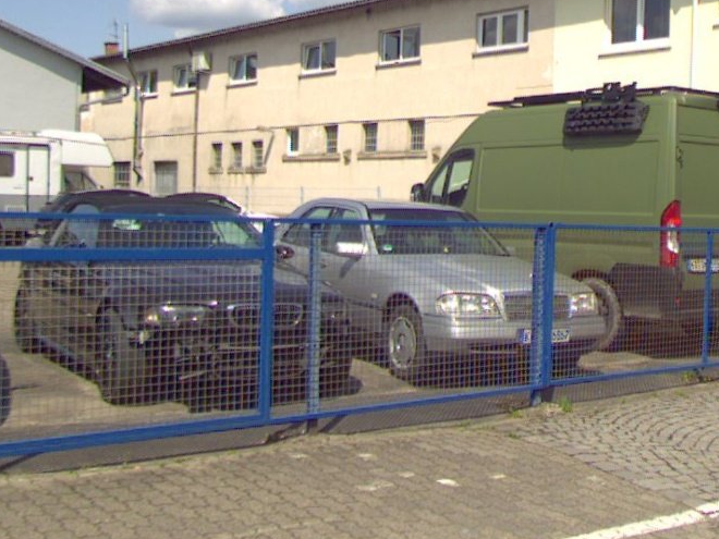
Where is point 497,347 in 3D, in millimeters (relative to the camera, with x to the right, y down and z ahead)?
(948, 510, 7324)

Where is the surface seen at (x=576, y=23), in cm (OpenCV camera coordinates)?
(526, -571, 2561)

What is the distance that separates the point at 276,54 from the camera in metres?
36.3

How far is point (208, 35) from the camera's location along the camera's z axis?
38661mm

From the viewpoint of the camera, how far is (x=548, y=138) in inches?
444

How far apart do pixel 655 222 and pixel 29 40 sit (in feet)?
97.4

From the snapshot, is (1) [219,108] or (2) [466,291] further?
(1) [219,108]

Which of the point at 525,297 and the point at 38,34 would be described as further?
the point at 38,34

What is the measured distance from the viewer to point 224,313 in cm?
678

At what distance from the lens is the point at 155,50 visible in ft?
142

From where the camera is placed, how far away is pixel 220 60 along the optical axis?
39.3 metres

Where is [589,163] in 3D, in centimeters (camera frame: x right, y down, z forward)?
(233, -102, 1075)

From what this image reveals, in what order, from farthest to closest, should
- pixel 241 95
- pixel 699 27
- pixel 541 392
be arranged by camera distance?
pixel 241 95, pixel 699 27, pixel 541 392

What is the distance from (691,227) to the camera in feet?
33.2

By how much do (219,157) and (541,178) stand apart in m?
29.4

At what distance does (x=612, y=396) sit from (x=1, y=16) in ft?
97.2

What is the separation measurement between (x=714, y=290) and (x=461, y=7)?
21247mm

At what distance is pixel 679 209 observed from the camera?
9992mm

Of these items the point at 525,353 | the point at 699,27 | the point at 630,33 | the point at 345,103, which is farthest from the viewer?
the point at 345,103

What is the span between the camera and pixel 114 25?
2295 inches

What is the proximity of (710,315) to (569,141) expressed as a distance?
7.36 ft

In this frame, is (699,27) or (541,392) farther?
(699,27)

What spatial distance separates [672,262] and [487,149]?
2913mm
